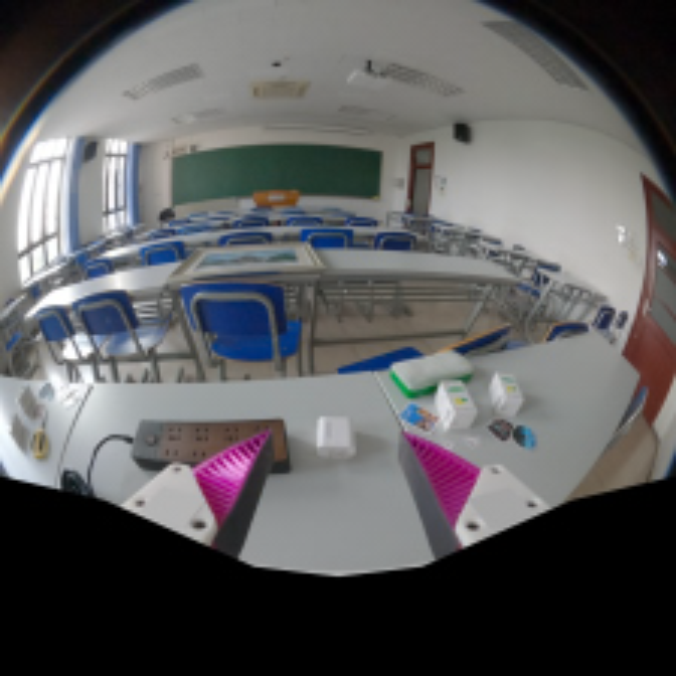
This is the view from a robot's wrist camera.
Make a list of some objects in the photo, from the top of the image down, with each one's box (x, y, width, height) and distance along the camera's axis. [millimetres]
- black wall speaker: [453, 124, 18, 18]; 3418 mm
- green chalkboard: [172, 145, 211, 60]; 5822 mm
- blue chair: [302, 229, 51, 18]; 1727 mm
- blue chair: [217, 232, 55, 15]; 1572 mm
- blue chair: [139, 241, 48, 25]; 1562 mm
- framed picture: [169, 241, 154, 43]; 1104 mm
- blue chair: [181, 284, 121, 96]; 863 mm
- blue chair: [438, 323, 75, 33]; 608 mm
- blue chair: [338, 347, 84, 27]; 1106 mm
- small white box: [489, 374, 36, 42]; 377 mm
- small white box: [435, 380, 42, 52]; 360 mm
- small white box: [317, 416, 39, 43]; 337 mm
- brown power strip: [133, 419, 157, 55]; 263 mm

